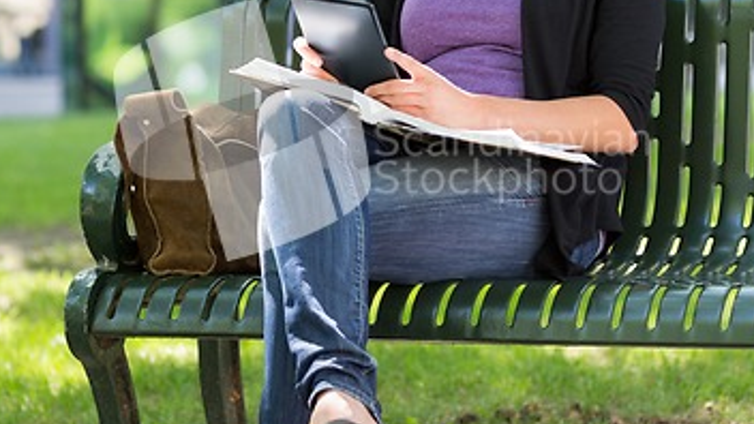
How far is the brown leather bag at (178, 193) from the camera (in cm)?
558.6
